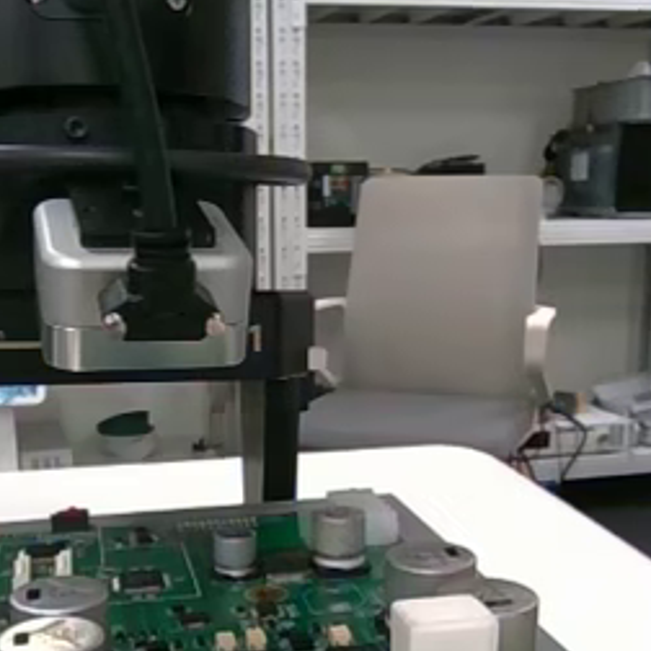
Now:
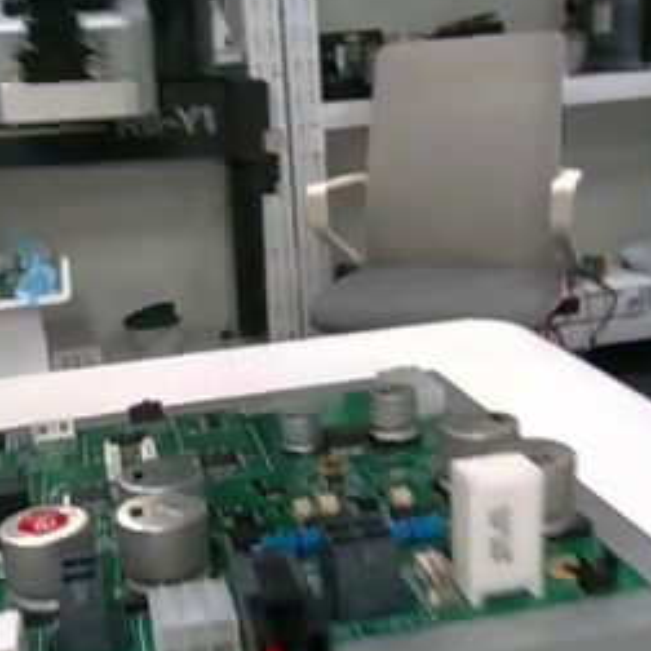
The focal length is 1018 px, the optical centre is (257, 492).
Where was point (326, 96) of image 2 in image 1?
[311, 222]
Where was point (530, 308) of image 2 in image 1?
[502, 439]
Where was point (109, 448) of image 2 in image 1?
[22, 558]
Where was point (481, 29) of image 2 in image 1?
[463, 169]
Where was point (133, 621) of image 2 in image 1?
out of view
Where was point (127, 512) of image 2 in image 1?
[11, 638]
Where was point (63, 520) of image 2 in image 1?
out of view
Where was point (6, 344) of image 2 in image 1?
out of view
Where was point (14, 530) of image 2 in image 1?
out of view
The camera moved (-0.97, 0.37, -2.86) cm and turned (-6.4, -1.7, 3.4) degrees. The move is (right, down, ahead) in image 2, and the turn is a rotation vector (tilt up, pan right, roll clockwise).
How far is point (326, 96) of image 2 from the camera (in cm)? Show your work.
Match in image 1: (311, 222)
Lens distortion: small
With the camera's turn undone = (311, 222) rotated by (6.4, 1.7, -3.4) degrees = (324, 92)
Disparity in y = 92 - 96 = -4 px, too small to triangulate
Estimated depth ≈ 261.5 cm
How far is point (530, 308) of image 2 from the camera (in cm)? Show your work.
Match in image 1: (502, 439)
Lens distortion: small
With the camera's turn undone = (502, 439) rotated by (6.4, 1.7, -3.4) degrees = (531, 307)
Disparity in x = 531 - 530 = 1 px, too small to triangulate
Estimated depth ≈ 224.8 cm
